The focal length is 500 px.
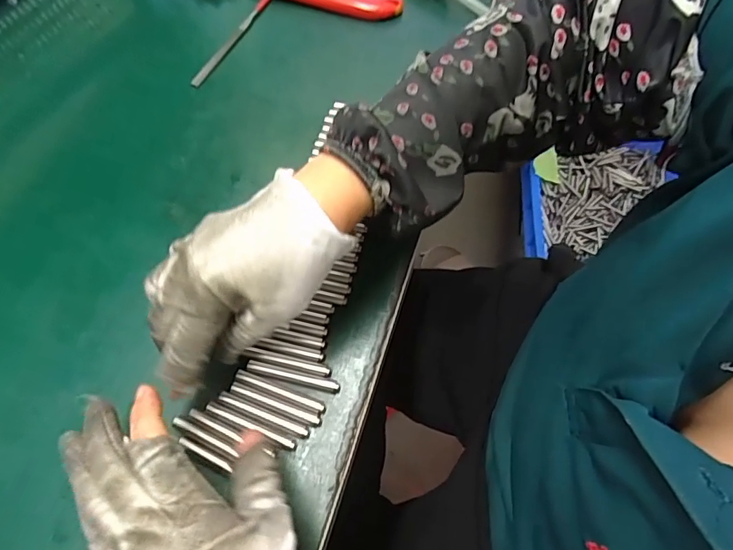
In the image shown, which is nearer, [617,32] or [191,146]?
[617,32]

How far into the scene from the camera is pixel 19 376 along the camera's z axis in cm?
32.1

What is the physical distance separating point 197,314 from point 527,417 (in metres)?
0.23

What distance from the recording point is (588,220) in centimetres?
106.2

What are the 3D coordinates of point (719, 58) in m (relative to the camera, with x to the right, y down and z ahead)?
(0.153, -0.094, 0.213)

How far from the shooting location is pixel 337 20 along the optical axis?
0.45 meters

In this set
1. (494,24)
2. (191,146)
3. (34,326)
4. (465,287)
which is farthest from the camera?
(465,287)

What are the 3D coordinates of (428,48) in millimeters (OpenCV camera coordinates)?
(58, -209, 461)

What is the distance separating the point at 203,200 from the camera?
1.223ft

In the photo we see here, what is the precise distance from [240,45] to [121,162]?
0.15 m

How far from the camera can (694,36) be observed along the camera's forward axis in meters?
0.22

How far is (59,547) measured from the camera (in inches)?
11.15

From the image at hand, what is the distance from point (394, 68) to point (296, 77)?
0.09 meters

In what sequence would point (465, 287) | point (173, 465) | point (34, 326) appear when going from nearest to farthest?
point (173, 465), point (34, 326), point (465, 287)

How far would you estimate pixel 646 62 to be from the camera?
0.761 ft

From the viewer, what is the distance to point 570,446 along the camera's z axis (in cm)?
26.5

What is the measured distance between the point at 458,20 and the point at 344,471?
390 mm

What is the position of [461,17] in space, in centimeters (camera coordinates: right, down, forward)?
(8.5, -23.1, 44.8)

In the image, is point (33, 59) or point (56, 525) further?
point (33, 59)

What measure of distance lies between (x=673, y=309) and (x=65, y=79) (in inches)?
19.13

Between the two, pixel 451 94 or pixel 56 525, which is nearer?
pixel 451 94

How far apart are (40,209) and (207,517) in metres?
0.27

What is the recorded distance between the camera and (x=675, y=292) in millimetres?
218
